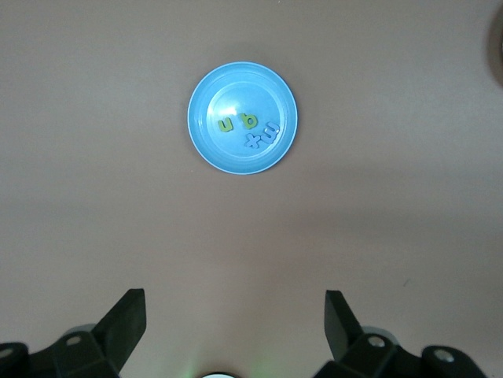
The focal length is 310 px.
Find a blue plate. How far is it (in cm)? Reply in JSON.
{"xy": [241, 117], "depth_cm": 56.6}
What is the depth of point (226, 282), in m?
0.643
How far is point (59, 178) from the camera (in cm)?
60.7
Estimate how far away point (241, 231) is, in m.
0.619
